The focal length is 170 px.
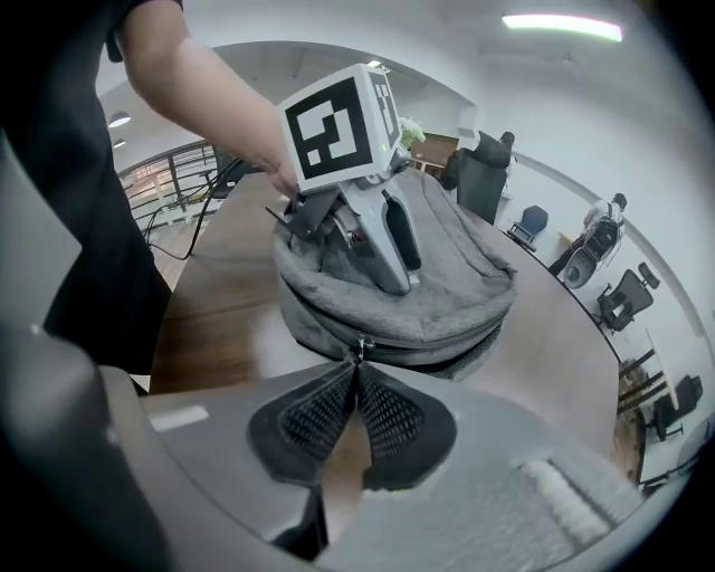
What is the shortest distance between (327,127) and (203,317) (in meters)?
0.23

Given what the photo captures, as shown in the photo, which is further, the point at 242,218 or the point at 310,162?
the point at 242,218

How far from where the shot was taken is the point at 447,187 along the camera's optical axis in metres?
2.75

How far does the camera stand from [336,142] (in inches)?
3.30

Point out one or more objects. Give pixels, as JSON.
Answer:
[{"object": "bag", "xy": [447, 296]}]

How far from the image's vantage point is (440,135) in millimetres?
2704

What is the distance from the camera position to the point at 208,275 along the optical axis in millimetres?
201

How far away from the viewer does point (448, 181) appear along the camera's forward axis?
266.6 centimetres

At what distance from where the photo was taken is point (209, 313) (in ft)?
0.53

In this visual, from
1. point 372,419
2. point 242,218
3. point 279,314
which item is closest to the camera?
point 372,419

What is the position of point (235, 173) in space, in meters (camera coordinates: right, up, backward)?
(-1.309, 1.128, -1.412)

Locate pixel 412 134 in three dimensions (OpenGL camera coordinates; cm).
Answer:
(23.6, 61.0, -56.9)

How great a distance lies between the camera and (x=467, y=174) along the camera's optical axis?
0.76 meters

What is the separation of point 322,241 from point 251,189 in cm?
46.2

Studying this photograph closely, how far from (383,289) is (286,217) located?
0.13 m

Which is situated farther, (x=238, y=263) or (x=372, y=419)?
(x=238, y=263)

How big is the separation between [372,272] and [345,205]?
6.5 centimetres

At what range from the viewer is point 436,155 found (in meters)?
2.98
